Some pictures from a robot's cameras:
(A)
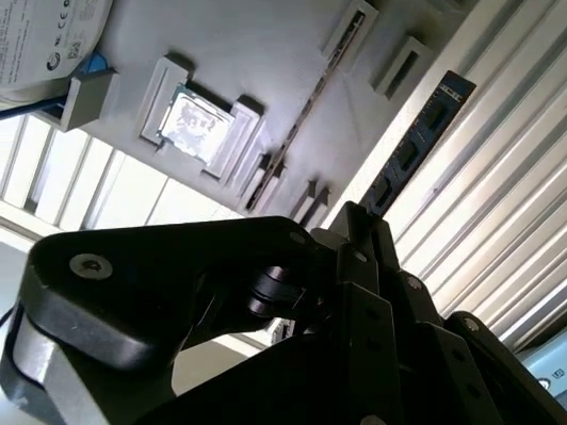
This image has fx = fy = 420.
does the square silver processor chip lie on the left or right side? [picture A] left
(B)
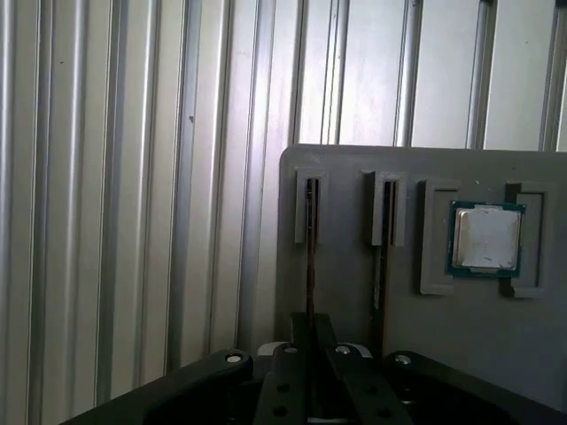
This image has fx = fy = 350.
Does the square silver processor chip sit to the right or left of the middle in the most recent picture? right
